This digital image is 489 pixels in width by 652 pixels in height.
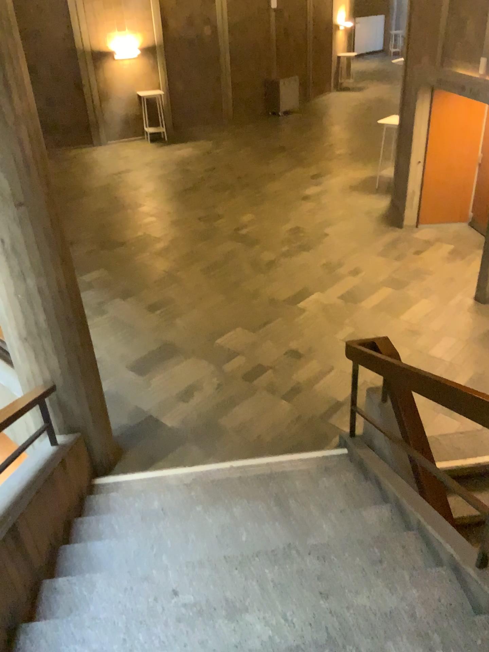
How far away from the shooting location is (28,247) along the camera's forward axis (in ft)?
10.5

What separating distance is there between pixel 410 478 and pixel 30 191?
9.32ft

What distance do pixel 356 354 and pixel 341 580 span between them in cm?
151

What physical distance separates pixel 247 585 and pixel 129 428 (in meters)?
2.48

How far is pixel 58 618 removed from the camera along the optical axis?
2393mm

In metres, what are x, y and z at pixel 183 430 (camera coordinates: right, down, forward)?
(-0.52, 0.97, 4.72)

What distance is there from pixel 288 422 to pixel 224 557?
6.56ft

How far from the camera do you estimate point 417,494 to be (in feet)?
10.3

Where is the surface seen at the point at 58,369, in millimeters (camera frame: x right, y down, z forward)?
(-1233, 336, 3619)

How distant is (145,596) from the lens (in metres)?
2.51

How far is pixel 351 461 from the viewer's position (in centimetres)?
398

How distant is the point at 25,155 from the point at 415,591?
115 inches

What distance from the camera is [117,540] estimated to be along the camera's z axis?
312cm

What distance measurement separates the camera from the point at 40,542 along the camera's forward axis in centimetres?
278

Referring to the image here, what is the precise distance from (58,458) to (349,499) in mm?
1792

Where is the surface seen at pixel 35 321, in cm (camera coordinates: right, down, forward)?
(-132, 1, 344)

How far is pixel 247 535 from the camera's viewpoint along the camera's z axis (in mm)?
3012

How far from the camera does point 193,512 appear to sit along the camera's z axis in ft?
11.2
